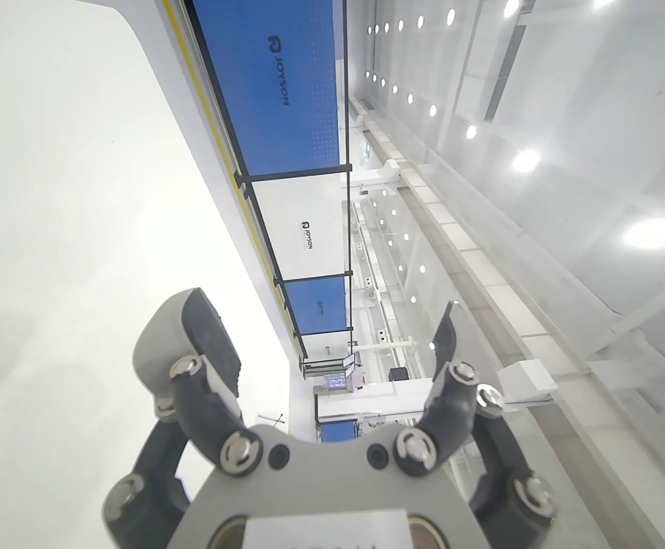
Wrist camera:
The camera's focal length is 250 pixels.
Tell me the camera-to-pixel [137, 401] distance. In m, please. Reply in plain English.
Around 0.24 metres.
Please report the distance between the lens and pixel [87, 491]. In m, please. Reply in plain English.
Roughly 0.18 metres from the viewpoint.
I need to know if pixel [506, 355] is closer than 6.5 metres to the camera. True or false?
true
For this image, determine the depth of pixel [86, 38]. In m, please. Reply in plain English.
0.21 metres from the camera.
